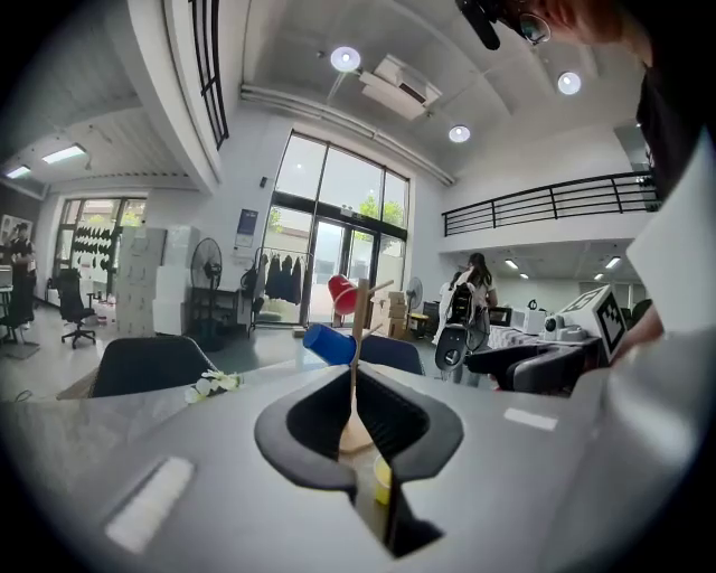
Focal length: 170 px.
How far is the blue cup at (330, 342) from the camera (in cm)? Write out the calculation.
Actual span ≈ 5.2 cm
Endpoints: (323, 359), (335, 331)
Apparent span = √((335 - 323)² + (359 - 331)²) = 30 px
Depth = focal length × actual span / apparent span = 170 × 5.2 / 30 = 29.5 cm
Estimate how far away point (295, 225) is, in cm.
322.6
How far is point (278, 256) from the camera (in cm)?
271.2
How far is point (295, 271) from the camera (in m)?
2.811
